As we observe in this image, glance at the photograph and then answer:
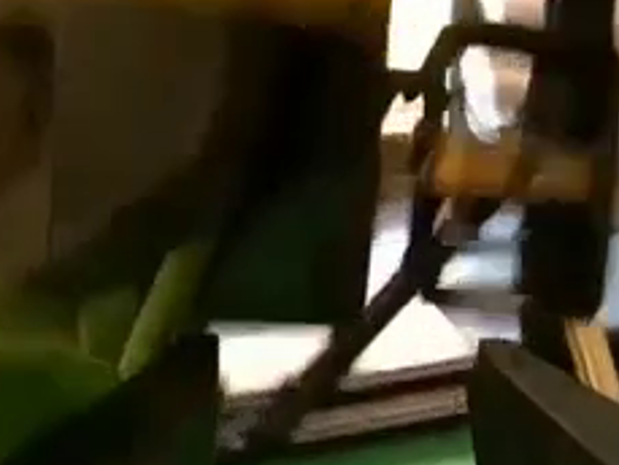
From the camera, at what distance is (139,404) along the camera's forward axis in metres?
0.08

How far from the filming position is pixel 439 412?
66.8 cm

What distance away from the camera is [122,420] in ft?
0.25

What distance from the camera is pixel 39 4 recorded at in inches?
3.98

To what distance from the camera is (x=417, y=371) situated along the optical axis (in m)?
0.71

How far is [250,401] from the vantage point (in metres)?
0.66

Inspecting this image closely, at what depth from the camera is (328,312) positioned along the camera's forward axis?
4.73 inches
